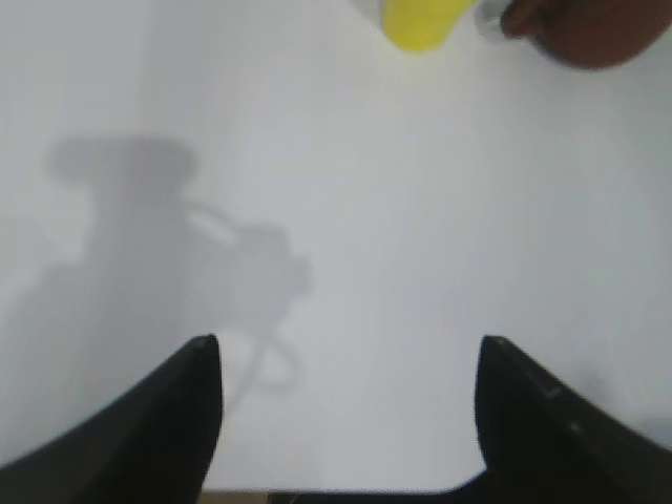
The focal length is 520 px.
Estimate the straight-line distance from the gripper tips to the blurred yellow cup located at 422,23.
The blurred yellow cup located at 422,23 sits 27.8 centimeters from the gripper's fingertips.
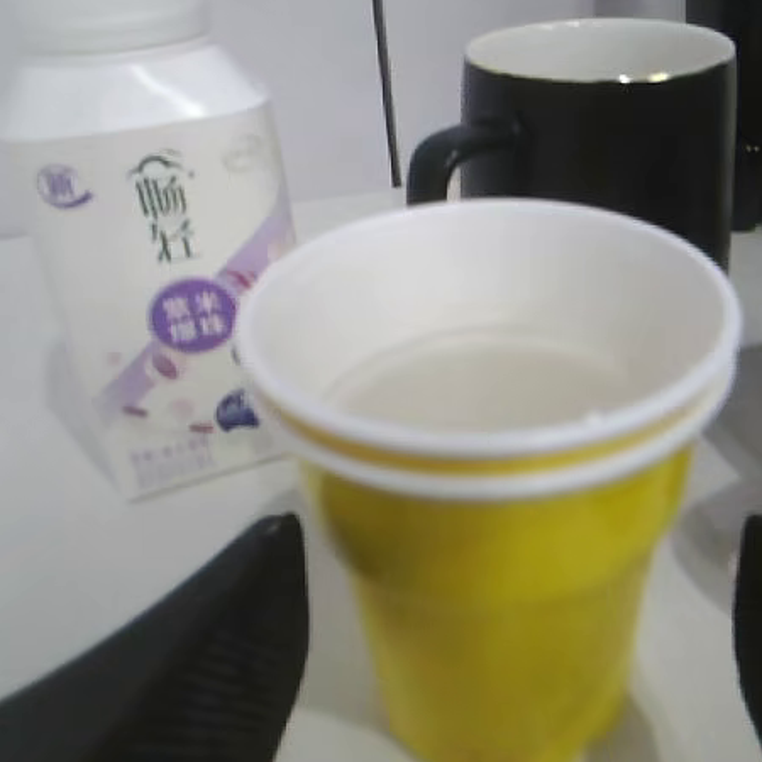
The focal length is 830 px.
Estimate the straight-line distance from the gripper tips to the yellow cup located at 498,534.
The yellow cup located at 498,534 sits 2.3 centimeters from the gripper's fingertips.
